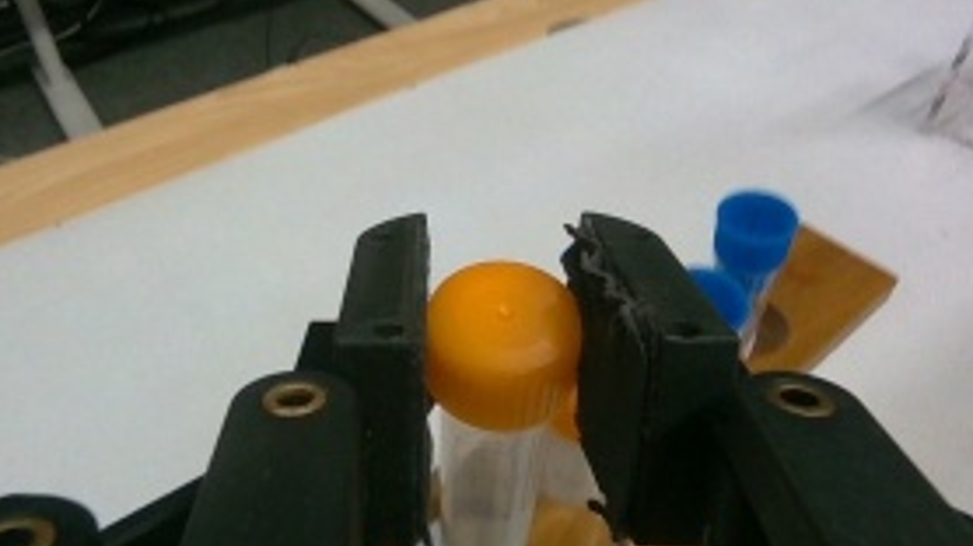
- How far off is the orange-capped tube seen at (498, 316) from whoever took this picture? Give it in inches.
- I'd say 3.5 in.
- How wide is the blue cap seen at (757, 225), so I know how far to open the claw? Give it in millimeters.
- Around 16 mm, I'd say.
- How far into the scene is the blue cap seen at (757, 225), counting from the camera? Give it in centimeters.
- Around 15.9 cm.
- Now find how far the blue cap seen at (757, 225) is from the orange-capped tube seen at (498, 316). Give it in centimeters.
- Straight line: 9.5 cm.
